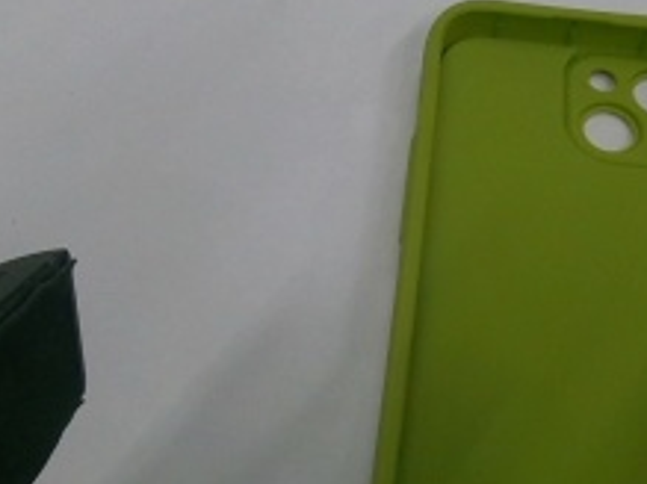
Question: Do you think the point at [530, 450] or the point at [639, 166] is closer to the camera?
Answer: point at [530, 450]

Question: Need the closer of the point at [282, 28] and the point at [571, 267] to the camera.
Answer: point at [571, 267]

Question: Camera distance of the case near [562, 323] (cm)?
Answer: 13.9

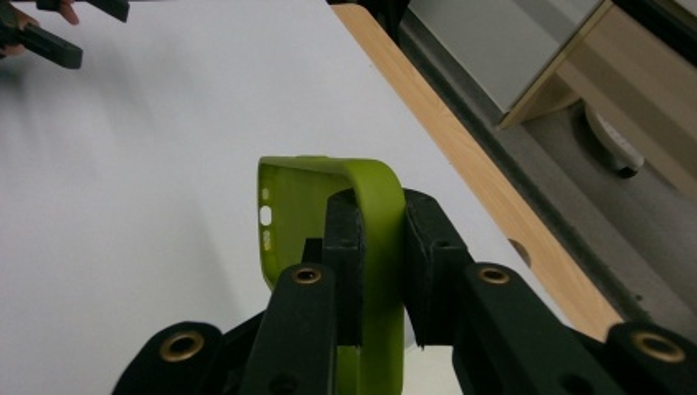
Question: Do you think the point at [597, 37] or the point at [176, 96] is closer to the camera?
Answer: point at [176, 96]

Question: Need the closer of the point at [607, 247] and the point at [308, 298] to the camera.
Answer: point at [308, 298]

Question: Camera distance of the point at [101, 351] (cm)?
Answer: 28.1

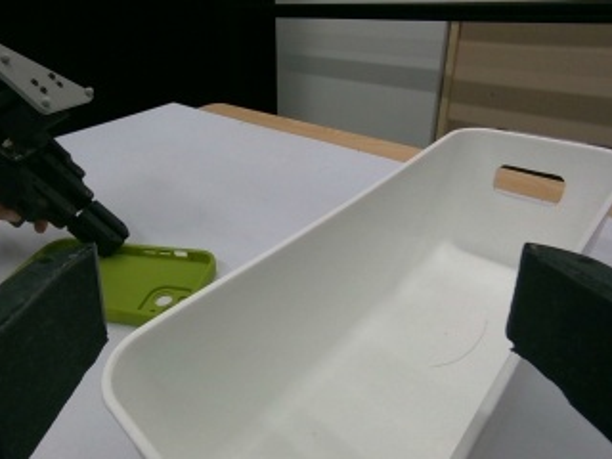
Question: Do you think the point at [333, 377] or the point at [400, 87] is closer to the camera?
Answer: point at [333, 377]

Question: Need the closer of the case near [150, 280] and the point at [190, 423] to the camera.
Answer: point at [190, 423]

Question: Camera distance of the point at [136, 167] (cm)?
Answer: 49.6

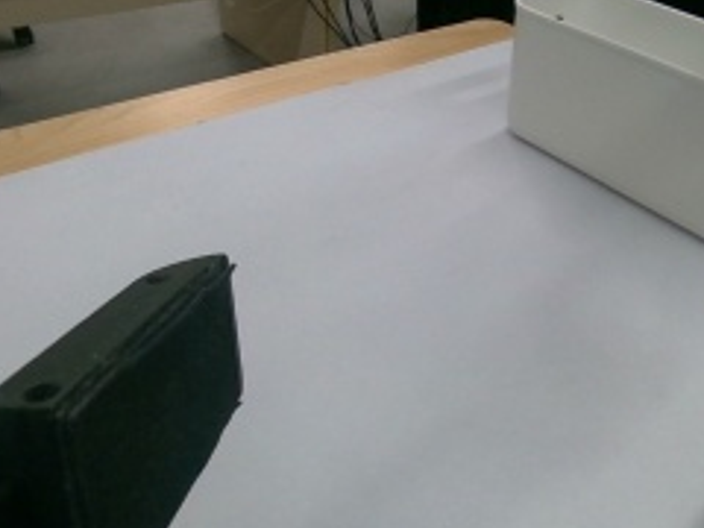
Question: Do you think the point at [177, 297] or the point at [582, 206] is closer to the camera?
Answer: point at [177, 297]

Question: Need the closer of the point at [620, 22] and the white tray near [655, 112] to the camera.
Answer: white tray near [655, 112]

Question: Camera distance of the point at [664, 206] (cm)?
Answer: 35.9

